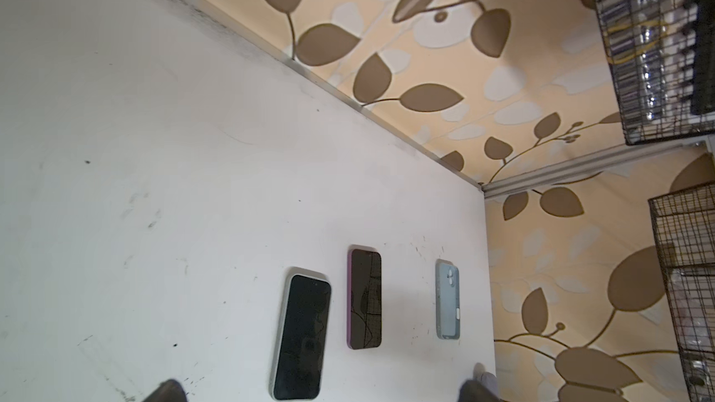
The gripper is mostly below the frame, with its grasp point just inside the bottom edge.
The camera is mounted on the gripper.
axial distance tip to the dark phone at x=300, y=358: 20.0 centimeters
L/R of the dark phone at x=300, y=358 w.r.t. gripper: left
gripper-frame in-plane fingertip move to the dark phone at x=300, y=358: 2.7 centimeters to the left and 20.8 centimeters down
